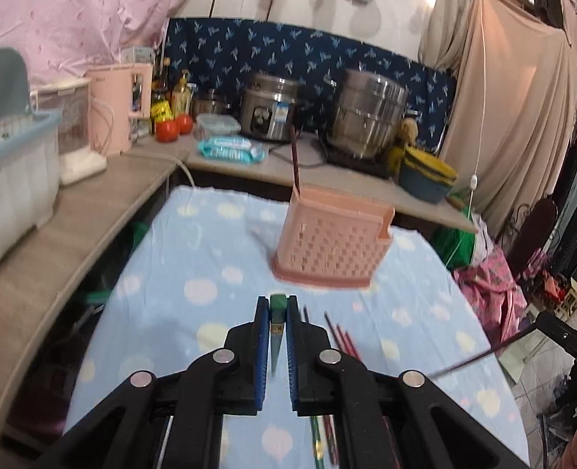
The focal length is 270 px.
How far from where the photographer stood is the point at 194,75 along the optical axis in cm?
109.2

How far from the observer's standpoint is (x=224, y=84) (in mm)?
1127

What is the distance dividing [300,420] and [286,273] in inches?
9.38

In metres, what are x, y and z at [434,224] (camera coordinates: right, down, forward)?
(0.586, -0.040, 0.973)

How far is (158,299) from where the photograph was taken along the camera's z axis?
0.339 meters

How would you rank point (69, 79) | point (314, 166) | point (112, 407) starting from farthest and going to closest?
point (314, 166), point (69, 79), point (112, 407)

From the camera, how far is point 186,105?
989mm

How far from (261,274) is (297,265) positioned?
0.061 m

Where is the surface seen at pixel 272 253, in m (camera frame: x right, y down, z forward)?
(-0.029, 0.035, 0.494)

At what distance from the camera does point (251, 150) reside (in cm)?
78.9

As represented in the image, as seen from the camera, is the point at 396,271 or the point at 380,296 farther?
the point at 396,271

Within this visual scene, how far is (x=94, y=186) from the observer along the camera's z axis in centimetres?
45.1

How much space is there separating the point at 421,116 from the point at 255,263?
3.768 ft

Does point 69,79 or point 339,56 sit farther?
point 339,56

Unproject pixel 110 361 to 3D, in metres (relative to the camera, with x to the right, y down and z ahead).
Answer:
(-0.209, 0.152, 0.244)

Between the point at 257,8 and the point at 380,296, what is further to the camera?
the point at 257,8

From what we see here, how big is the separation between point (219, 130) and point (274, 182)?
0.282 meters

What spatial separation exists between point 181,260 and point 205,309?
0.104 meters

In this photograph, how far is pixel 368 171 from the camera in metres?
0.966

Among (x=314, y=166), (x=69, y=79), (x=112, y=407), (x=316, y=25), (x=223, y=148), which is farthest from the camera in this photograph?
(x=316, y=25)

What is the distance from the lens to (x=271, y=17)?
100.0 centimetres

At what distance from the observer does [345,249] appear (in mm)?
422

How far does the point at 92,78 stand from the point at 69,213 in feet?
1.214
